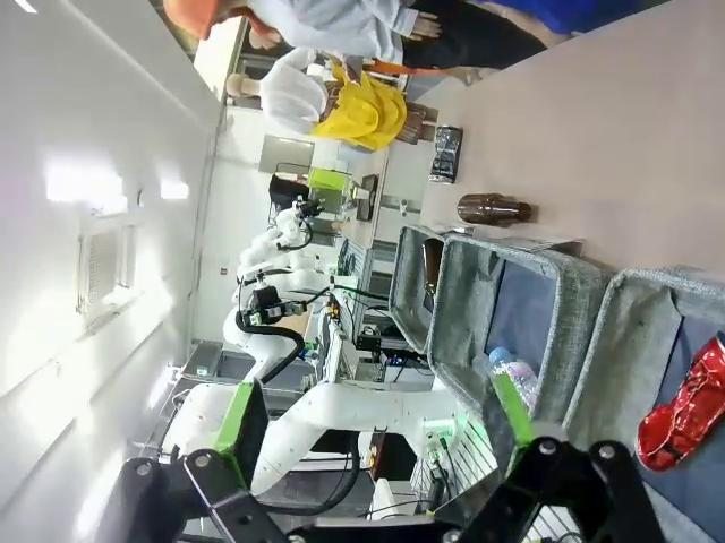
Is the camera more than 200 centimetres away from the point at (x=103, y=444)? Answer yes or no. Yes.
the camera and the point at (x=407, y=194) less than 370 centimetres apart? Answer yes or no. Yes.
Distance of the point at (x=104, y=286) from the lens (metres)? The depth is 2.895 metres.
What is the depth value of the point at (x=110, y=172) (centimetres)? 268.2 centimetres from the camera.
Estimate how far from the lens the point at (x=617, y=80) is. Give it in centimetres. About 39.8 centimetres.
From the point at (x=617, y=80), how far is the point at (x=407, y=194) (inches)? roughly 77.7 inches
